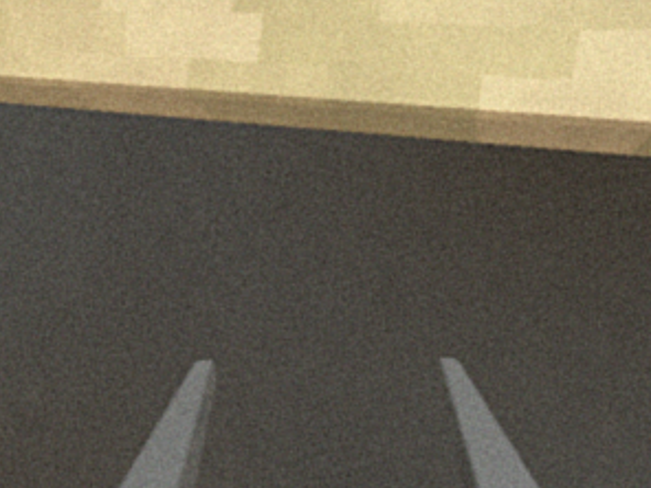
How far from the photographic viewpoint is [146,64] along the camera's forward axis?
0.214 m

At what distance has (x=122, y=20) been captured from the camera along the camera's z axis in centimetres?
21.8

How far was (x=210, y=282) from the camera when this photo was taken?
90.5 cm

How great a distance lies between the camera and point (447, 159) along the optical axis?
846 mm

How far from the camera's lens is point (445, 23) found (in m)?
0.192

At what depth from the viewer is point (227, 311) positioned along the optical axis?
0.893 metres

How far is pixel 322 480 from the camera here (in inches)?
32.57

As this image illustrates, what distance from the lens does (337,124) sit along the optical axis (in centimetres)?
21.7
